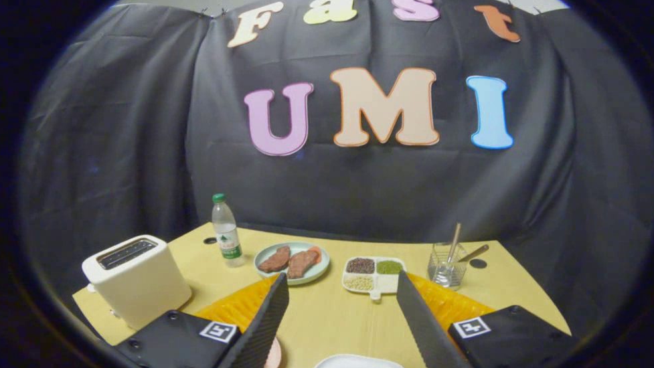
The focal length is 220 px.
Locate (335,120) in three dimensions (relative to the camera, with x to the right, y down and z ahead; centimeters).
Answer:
(2.4, -22.5, 65.5)

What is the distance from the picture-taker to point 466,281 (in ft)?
1.35

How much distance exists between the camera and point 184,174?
88.9 centimetres

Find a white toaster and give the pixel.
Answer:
[136,279]

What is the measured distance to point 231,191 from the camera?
879mm

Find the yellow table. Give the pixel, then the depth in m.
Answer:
[333,323], 0.348 m

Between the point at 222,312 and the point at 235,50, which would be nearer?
the point at 222,312

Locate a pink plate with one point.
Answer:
(272, 359)

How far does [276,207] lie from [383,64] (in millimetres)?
683

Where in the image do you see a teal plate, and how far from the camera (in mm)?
(312, 275), 483 mm

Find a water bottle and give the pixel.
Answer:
(226, 232)

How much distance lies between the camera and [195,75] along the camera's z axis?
794mm

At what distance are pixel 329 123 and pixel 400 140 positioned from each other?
0.23m

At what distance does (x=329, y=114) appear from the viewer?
25.86 inches

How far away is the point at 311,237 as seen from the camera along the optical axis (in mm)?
813

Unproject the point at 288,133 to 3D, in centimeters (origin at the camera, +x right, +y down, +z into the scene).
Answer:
(-13.4, -19.7, 72.3)

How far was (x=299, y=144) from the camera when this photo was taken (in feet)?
2.36

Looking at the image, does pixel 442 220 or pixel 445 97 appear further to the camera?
pixel 442 220

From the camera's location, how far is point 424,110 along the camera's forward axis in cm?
55.7

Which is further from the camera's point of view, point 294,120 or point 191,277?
point 294,120

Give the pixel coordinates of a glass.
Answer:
[446, 269]

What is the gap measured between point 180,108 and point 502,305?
1387mm

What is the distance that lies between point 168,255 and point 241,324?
1.293 feet
